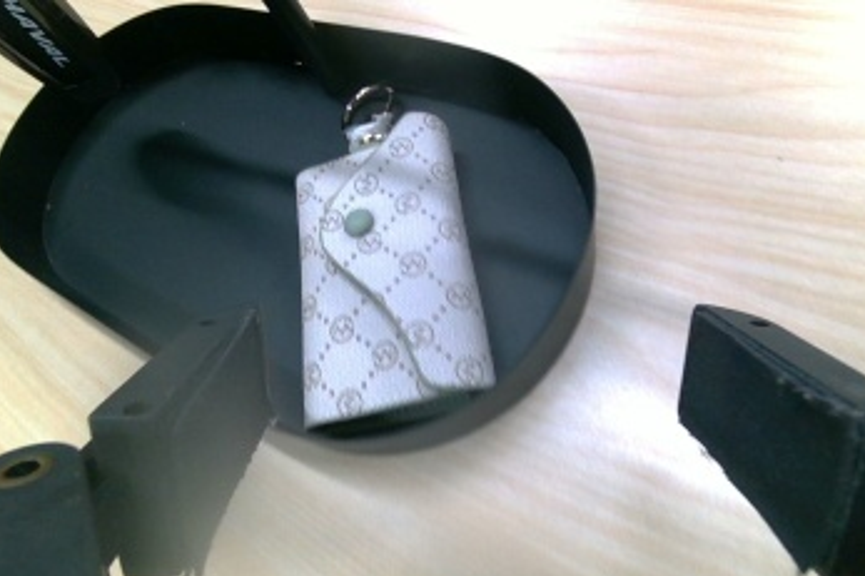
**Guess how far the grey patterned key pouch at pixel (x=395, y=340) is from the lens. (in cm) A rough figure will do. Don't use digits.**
Seventeen centimetres

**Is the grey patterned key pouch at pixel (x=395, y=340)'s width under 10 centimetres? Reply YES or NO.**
YES

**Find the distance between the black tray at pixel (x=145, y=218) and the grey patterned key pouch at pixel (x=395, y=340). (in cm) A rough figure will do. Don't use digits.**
Sixteen centimetres

